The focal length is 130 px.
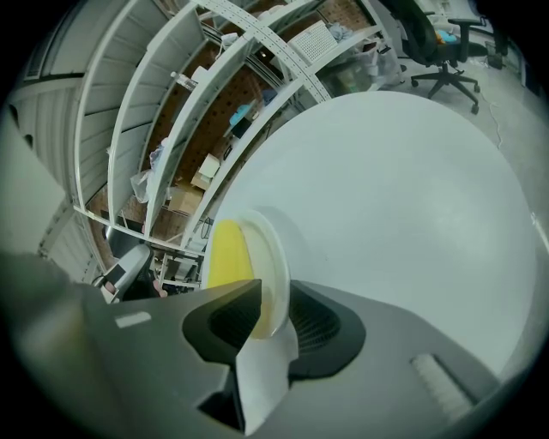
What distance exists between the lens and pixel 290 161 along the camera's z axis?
0.191 m

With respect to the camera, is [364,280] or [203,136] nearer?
[364,280]

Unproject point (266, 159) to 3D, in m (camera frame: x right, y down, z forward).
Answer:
(-0.021, -0.119, 0.252)

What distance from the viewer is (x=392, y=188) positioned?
0.272 ft

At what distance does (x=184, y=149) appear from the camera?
1.113m

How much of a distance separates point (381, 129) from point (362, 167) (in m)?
0.052

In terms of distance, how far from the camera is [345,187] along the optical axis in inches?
4.55

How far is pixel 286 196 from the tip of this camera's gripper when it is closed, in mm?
107

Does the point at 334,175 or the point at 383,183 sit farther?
the point at 334,175

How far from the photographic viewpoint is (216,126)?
1.105m

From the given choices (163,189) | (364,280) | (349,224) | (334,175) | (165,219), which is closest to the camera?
(364,280)

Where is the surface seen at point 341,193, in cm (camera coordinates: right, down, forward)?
(6.3, -2.4, 11.6)

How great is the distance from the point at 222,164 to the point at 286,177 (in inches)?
36.28

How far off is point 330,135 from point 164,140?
3.244ft

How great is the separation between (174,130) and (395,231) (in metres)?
1.024

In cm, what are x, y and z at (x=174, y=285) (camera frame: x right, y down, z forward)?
(-230.3, 153.4, 230.0)

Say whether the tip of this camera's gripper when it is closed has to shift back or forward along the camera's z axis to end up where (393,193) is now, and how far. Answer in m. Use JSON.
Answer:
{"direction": "back", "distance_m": 0.025}

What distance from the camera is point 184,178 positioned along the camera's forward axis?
3.213 ft

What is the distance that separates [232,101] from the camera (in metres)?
0.982

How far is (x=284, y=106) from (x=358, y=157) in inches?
60.10

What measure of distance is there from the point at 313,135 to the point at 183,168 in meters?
1.663

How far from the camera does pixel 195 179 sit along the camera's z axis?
0.923 metres

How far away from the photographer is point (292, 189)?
167 mm

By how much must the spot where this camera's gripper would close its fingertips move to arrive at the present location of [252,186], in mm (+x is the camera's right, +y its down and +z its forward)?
(-41, -117, 148)

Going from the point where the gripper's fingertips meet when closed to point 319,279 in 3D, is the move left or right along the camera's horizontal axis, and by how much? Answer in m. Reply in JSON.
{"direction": "right", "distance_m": 0.045}

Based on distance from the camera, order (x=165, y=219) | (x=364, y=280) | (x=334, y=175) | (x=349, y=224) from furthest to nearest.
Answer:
(x=165, y=219)
(x=334, y=175)
(x=349, y=224)
(x=364, y=280)

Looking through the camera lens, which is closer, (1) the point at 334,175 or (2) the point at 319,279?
(2) the point at 319,279
